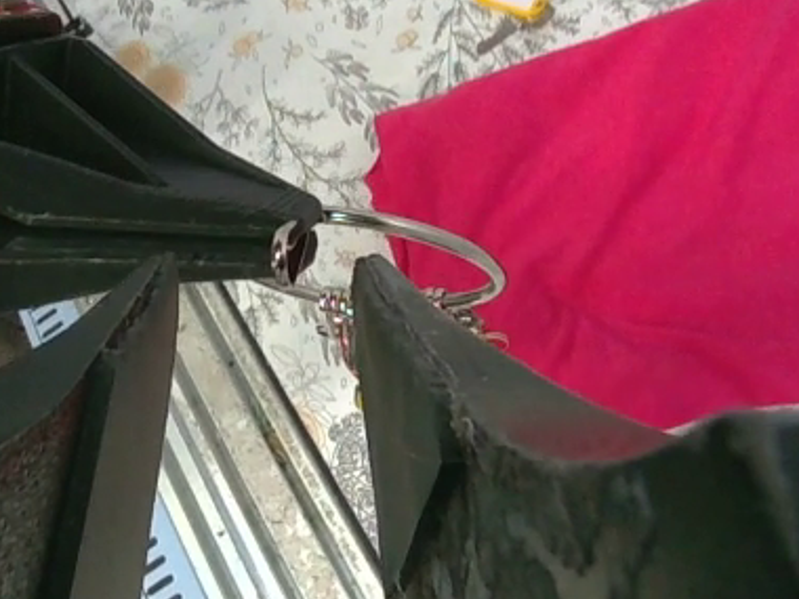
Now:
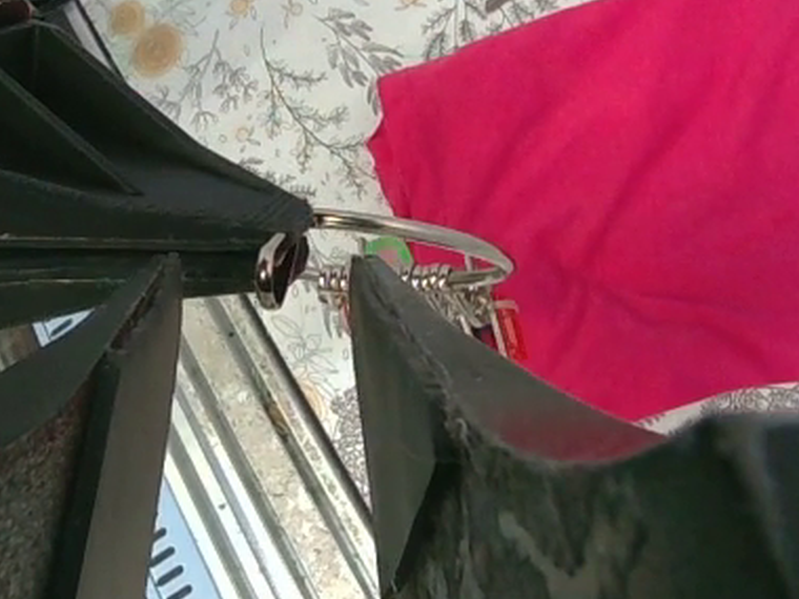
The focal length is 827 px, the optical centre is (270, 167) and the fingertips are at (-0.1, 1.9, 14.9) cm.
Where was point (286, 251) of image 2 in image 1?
[297, 238]
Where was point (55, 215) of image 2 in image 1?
[91, 198]
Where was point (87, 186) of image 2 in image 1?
[118, 175]
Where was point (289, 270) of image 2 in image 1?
[300, 257]
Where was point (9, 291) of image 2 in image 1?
[45, 268]
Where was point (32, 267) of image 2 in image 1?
[67, 247]
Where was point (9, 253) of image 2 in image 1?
[47, 232]
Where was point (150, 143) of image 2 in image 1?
[171, 145]
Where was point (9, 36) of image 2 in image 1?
[46, 46]
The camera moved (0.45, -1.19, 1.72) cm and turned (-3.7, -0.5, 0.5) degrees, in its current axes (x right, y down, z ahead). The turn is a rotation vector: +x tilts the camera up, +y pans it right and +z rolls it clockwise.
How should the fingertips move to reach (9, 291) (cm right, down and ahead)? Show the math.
In image 1: (45, 268)
Lens distortion: small
With the camera's turn undone = (45, 268) rotated by (3.7, 0.5, -0.5) degrees = (55, 216)
Shift in y = 216 − 291 = -75 px
Pixels from centre = 216 − 167 = 49 px
Depth = (focal length × move down − pixels from centre × move ahead) ÷ shift = (827 × (-1.19) − 49 × 1.72) ÷ (-75) = (-984.13 − 84.28) ÷ (-75) = -1068.41 ÷ (-75) = 14.2 cm
Right of the camera = (x − centre x) × depth ÷ focal length = (9 − 270) × 14.2 ÷ 827 = -4.5 cm
Down from the camera = (y − centre y) × depth ÷ focal length = (291 − 167) × 14.2 ÷ 827 = 2.1 cm
Offset = (right, down, depth) − fingertips = (-4.5, 2.1, 14.2) − (-0.1, 1.9, 14.9) = (-4.4, 0.2, -0.7) cm
If I closed now, would that point be between the fingertips? maybe
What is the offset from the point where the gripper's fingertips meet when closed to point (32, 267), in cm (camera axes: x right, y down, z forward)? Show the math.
In image 1: (67, 247)
Lens distortion: small
With the camera's turn undone = (67, 247) rotated by (3.7, 0.5, -0.5) degrees = (76, 195)
Shift in y = 195 − 267 = -72 px
Pixels from centre = 195 − 167 = 28 px
Depth = (focal length × move down − pixels from centre × move ahead) ÷ shift = (827 × (-1.19) − 28 × 1.72) ÷ (-72) = (-984.13 − 48.16) ÷ (-72) = -1032.29 ÷ (-72) = 14.3 cm
Right of the camera = (x − centre x) × depth ÷ focal length = (32 − 270) × 14.3 ÷ 827 = -4.1 cm
Down from the camera = (y − centre y) × depth ÷ focal length = (267 − 167) × 14.3 ÷ 827 = 1.7 cm
Offset = (right, down, depth) − fingertips = (-4.1, 1.7, 14.3) − (-0.1, 1.9, 14.9) = (-4.0, -0.2, -0.6) cm
If I closed now, would that point be between the fingertips? maybe
